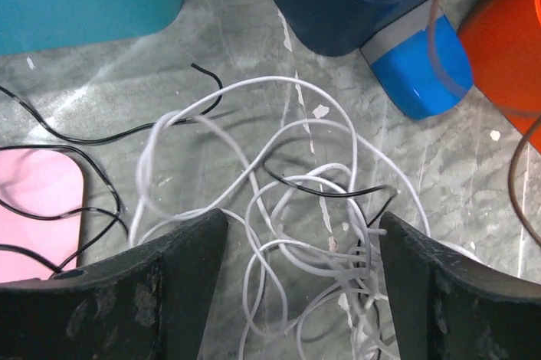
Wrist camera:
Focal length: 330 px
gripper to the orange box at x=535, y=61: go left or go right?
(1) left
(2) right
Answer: (2) right
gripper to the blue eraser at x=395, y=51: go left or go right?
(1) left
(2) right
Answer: (2) right
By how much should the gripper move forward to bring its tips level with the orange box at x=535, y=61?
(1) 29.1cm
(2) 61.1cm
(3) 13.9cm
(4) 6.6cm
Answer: (4) 6.6cm
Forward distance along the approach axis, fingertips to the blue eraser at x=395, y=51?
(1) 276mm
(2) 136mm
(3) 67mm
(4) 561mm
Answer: (3) 67mm
